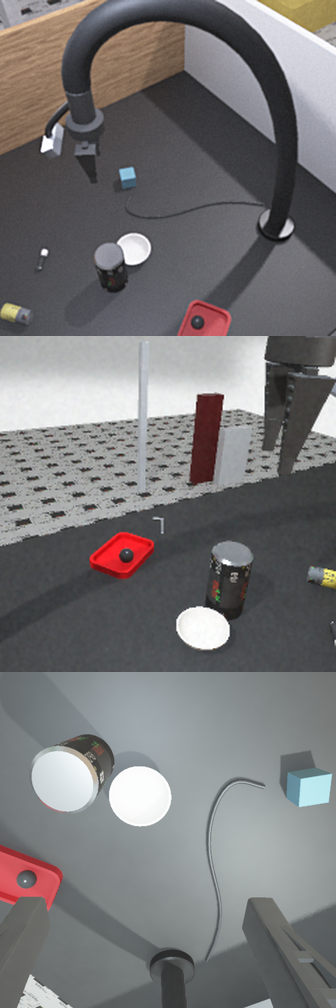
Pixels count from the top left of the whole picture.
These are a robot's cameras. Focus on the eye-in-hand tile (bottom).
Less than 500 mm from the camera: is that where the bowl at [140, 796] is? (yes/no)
yes
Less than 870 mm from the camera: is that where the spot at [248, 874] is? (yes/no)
yes
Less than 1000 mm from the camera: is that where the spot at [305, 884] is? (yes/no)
yes
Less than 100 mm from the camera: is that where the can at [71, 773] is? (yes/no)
no
